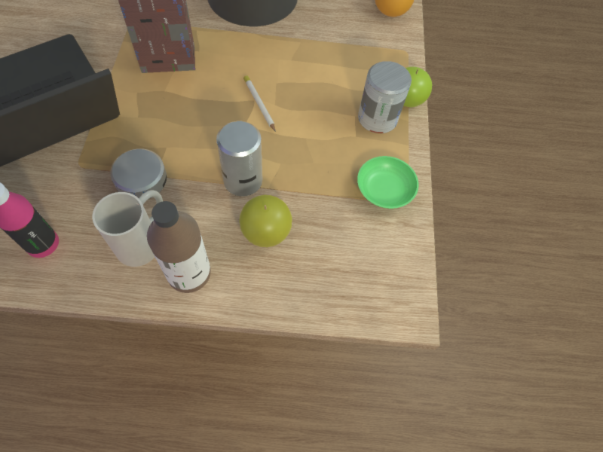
<question>What's the straight distance from the can near [384, 96] over to the surface at [247, 222]? I need it in millimeters. Roughly is fine. Write numbers in words.</question>
<answer>Three hundred nine millimetres</answer>
<question>The surface at [247, 222] or the pen near [259, 102]: which one is nearer the camera?</question>
<answer>The surface at [247, 222]</answer>
<question>Checking: how far is the pen near [259, 102] from the bottle near [179, 248]? I need it in millimeters. Roughly is fine. Write numbers in words.</question>
<answer>Three hundred ninety millimetres</answer>
<question>Could you estimate how far the bottle near [179, 248] is from the camera? I need it in millimeters. Roughly is fine. Write numbers in words.</question>
<answer>Six hundred twenty-six millimetres</answer>
